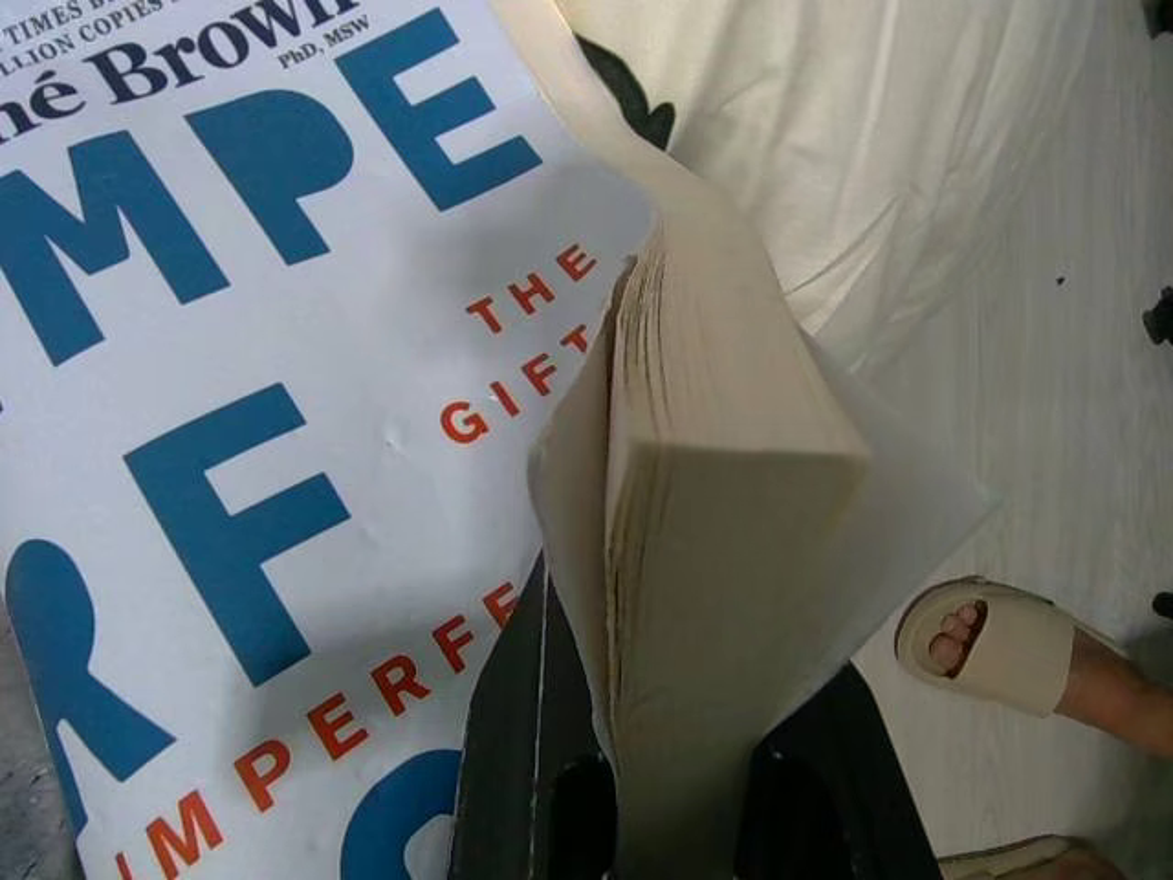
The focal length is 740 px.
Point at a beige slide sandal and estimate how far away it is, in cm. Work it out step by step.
Position in the image: (1016, 664)
Edges: (906, 614), (1070, 668)
Span in pixels = √((1070 - 906)² + (668 - 614)²) = 173 px
Actual span ≈ 15.4 cm
Distance = focal length × actual span / span in pixels = 740 × 15.4 / 173 = 65.9 cm
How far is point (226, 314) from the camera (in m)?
0.120
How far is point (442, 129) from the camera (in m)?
0.139
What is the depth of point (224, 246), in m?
0.124
